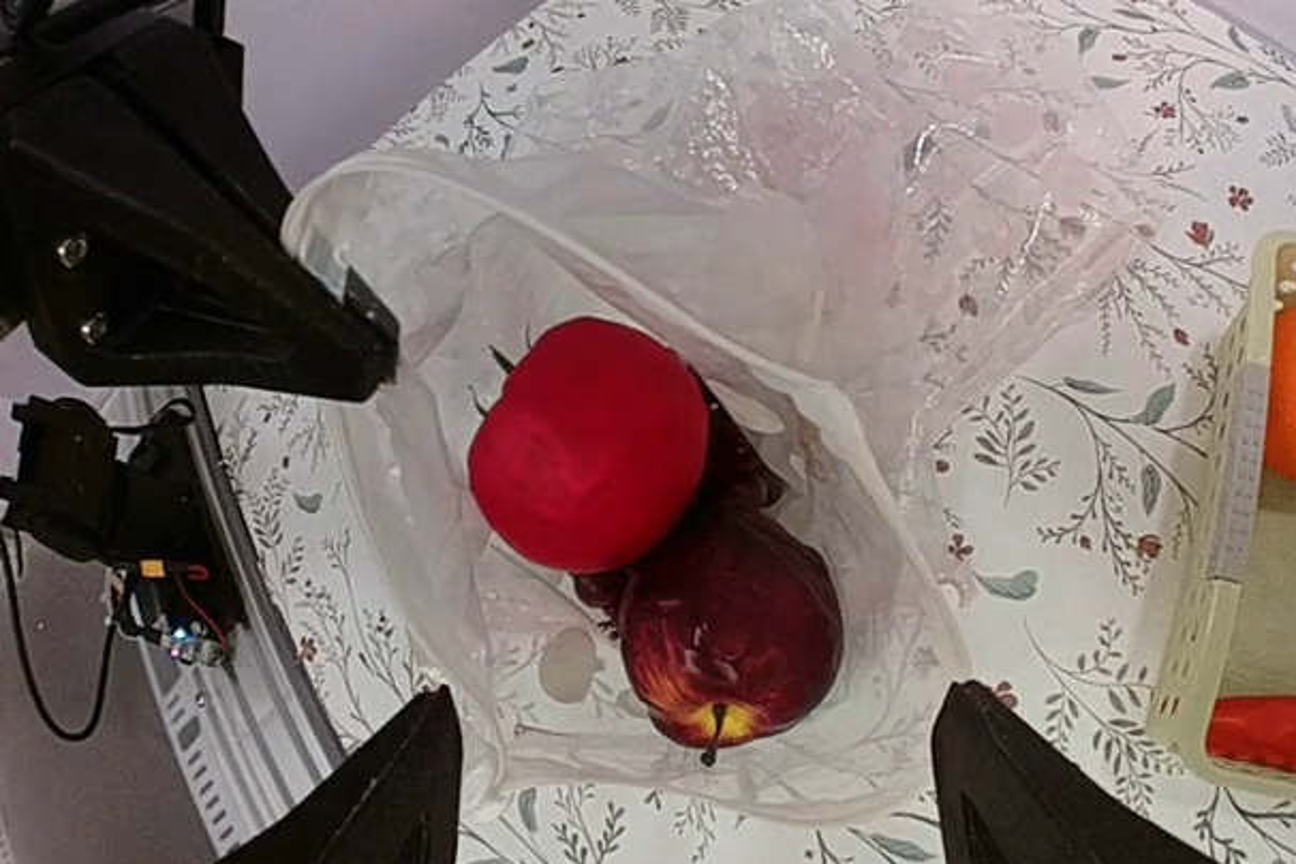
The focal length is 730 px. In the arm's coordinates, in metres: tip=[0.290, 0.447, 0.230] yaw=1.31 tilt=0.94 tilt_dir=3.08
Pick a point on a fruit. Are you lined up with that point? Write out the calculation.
Fruit: pixel (591, 443)
Going straight down, the gripper lands at: (813, 708)
Gap right in the image ≈ -0.050 m
Gap up in the image ≈ 0.077 m
Image right, in the arm's axes = (cos(yaw), sin(yaw)) = (cos(1.31), sin(1.31)) = (0.258, 0.966)
Image up, in the arm's axes = (-sin(yaw), cos(yaw)) = (-0.966, 0.258)
Move = gap right * image right + gap up * image up = -0.050 * (0.258, 0.966) + 0.077 * (-0.966, 0.258) = (-0.087, -0.028) m
Goal = tip + move = (0.290, 0.447) + (-0.087, -0.028) = (0.203, 0.419) m
Length of the move = sqrt((-0.087)^2 + (-0.028)^2) = 0.091 m
Lined up (within 0.02 m)? 0.091 >= 0.02, so no
